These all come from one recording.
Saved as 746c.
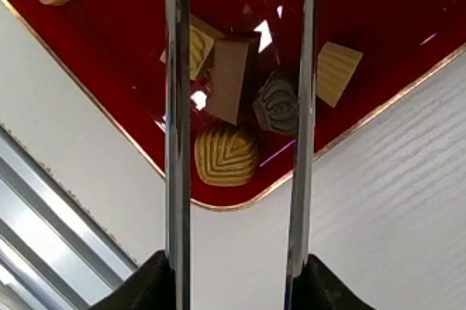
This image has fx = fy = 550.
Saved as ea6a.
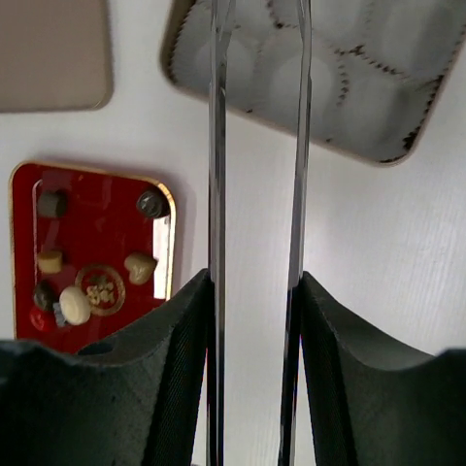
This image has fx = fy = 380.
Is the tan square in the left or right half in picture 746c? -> right
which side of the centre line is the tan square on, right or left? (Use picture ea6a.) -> left
